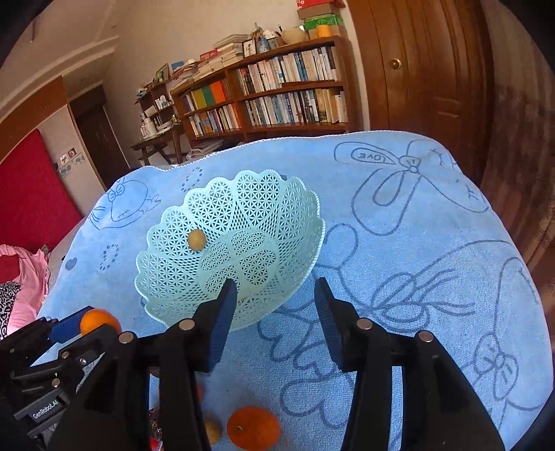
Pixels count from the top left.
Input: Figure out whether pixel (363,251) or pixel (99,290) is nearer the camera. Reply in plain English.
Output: Looking at pixel (99,290) and pixel (363,251), the camera sits closer to pixel (363,251).
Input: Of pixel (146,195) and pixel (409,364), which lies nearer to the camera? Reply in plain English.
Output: Between pixel (146,195) and pixel (409,364), the lens is nearest to pixel (409,364).
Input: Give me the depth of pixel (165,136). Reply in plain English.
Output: From where the picture was taken, pixel (165,136) is about 1.809 meters away.
